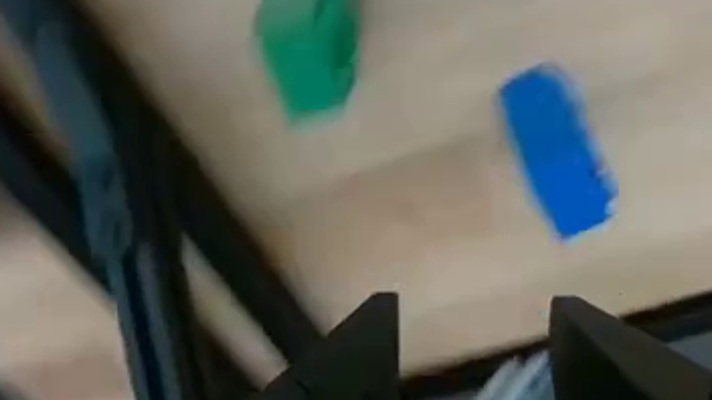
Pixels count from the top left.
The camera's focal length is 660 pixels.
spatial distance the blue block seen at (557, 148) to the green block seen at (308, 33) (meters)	0.092
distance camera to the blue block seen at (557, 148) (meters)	0.219
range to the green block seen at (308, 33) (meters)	0.190
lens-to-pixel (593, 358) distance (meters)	0.081
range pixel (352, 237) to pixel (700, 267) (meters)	0.180
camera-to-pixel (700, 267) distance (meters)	0.326
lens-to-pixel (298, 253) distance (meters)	0.327
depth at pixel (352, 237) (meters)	0.320
